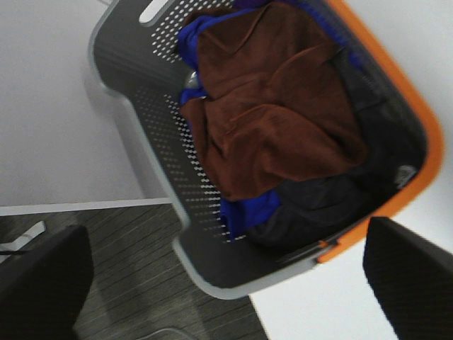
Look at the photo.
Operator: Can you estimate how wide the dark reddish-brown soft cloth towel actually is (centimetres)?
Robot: 20.2
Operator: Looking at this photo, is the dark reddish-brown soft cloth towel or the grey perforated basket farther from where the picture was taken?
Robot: grey perforated basket
